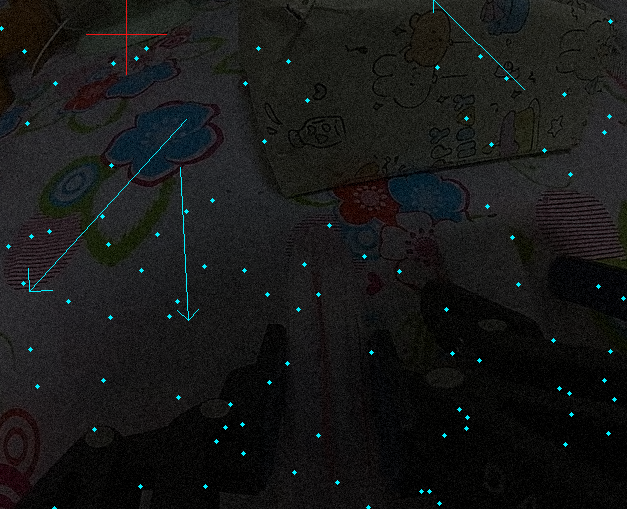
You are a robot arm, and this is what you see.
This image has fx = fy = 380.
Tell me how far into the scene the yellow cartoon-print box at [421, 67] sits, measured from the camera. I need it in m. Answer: 0.134 m
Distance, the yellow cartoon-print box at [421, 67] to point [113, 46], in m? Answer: 0.409 m
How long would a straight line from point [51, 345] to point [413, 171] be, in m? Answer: 0.192 m
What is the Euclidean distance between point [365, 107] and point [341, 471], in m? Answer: 0.128 m
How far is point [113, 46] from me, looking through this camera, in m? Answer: 0.367 m
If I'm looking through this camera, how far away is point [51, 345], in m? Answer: 0.135 m
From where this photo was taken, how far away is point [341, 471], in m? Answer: 0.084 m
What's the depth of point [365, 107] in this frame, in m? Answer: 0.144 m
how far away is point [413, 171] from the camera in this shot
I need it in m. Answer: 0.188 m
